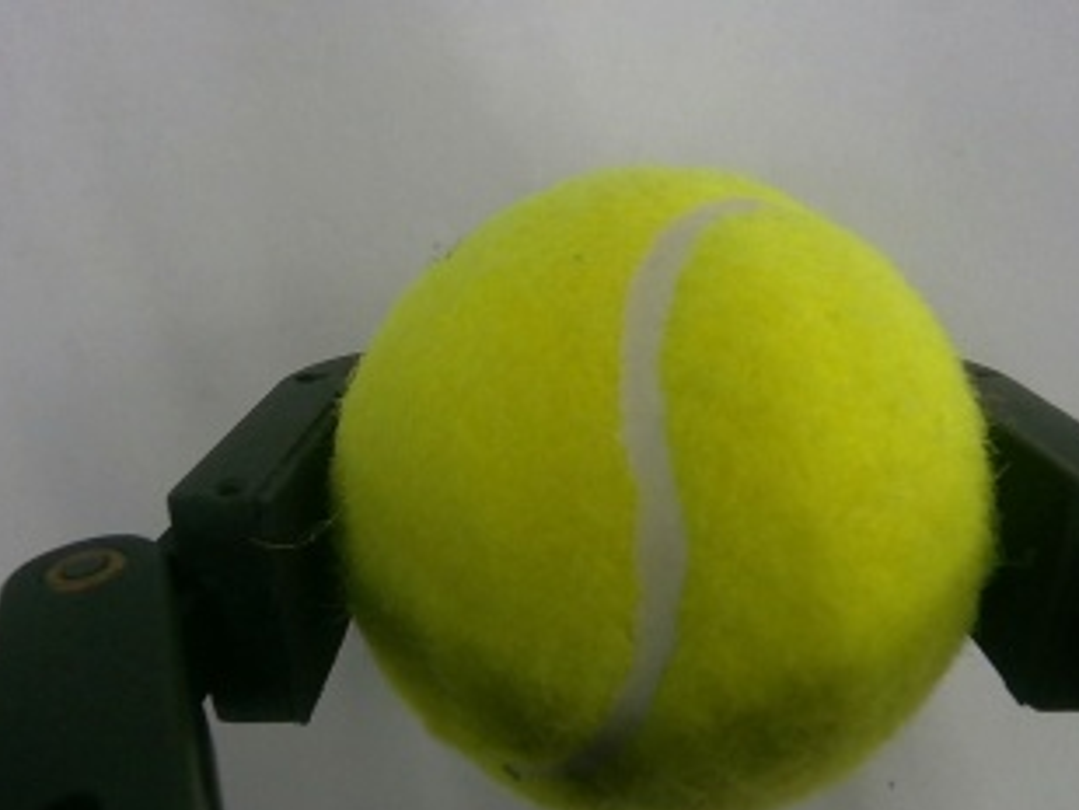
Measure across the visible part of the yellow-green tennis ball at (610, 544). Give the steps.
Physical size ~ 6.2 cm
Endpoints: (419, 709), (907, 290)
Size in pixels = sqrt((907 - 419)**2 + (709 - 290)**2) = 643 px
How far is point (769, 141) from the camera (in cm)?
11.9
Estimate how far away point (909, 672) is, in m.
0.067
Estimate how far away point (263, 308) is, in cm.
12.3
